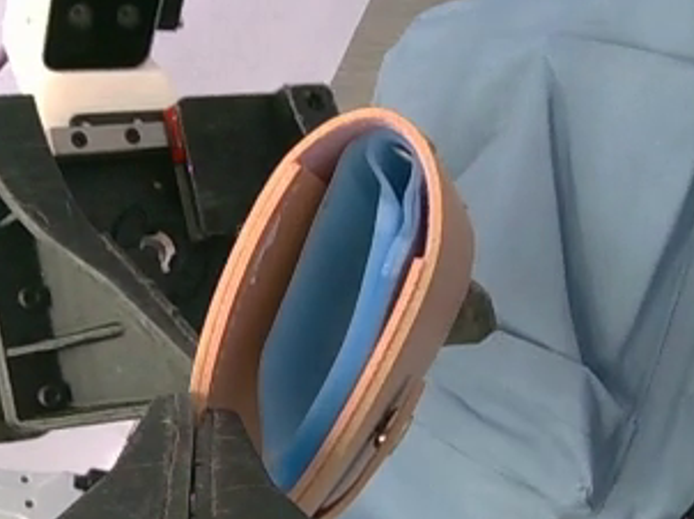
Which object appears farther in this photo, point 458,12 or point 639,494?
point 458,12

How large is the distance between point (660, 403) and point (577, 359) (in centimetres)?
3.6

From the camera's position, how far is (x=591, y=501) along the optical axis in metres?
0.372

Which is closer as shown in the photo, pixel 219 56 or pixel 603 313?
pixel 603 313

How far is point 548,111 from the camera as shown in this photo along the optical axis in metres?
0.418

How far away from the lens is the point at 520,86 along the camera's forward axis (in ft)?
1.450

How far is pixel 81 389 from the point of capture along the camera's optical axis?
0.249m

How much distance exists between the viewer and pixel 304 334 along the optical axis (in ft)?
0.474

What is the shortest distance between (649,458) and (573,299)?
2.75 inches

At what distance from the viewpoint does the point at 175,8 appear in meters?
0.316

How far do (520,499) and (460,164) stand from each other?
0.561 ft

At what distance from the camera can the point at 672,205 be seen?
364mm

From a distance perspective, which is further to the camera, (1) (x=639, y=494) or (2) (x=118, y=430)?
(2) (x=118, y=430)

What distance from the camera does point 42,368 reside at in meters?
0.251

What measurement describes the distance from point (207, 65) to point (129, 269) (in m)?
0.667

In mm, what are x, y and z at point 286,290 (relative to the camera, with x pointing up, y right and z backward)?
(-5, -10, -147)

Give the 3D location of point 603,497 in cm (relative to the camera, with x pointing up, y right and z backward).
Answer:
(-9.6, 10.1, -37.5)

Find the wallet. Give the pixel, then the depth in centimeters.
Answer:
[334,324], 14.3 centimeters
